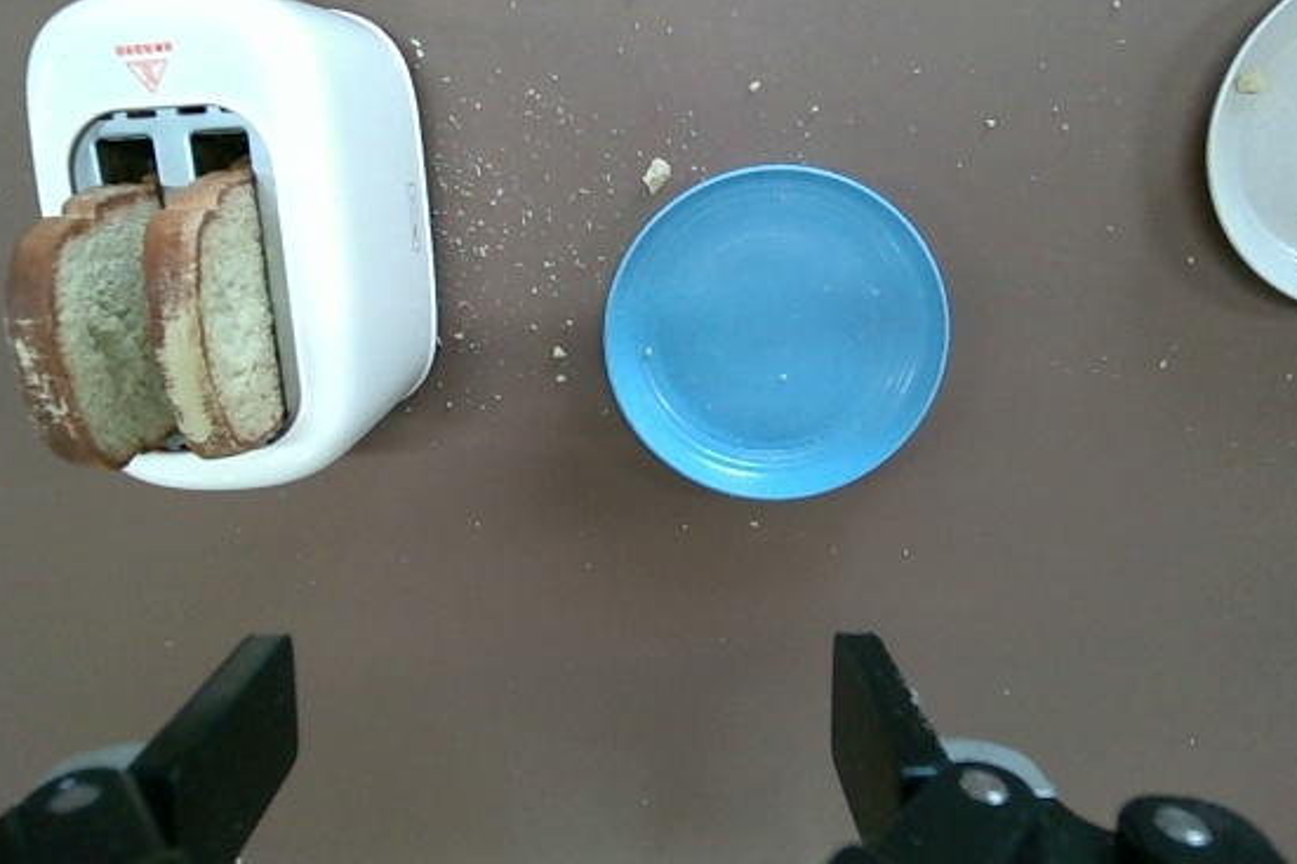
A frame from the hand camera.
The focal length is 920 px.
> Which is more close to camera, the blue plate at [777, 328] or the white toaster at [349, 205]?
Looks like the white toaster.
